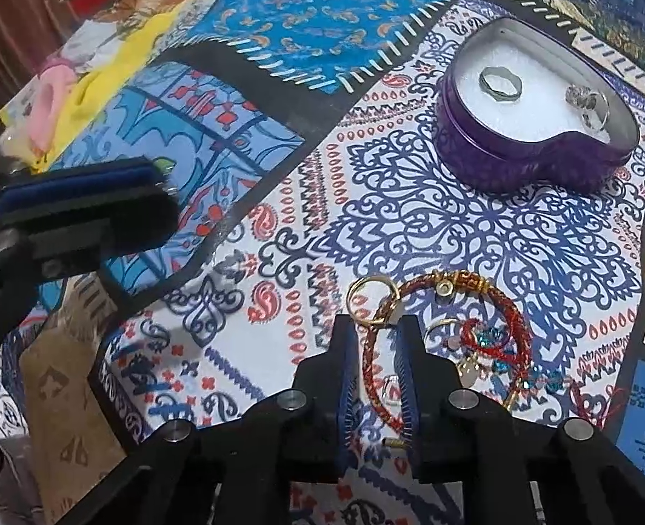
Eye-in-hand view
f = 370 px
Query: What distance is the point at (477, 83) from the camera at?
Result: Looks like 14.6 cm.
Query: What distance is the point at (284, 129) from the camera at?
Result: Looks like 18.0 cm.
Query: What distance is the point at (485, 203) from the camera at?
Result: Looks like 14.9 cm.
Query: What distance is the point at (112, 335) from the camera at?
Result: Looks like 13.1 cm.
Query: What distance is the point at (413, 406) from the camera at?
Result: Looks like 8.0 cm.
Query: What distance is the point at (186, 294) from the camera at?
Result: Looks like 14.7 cm.
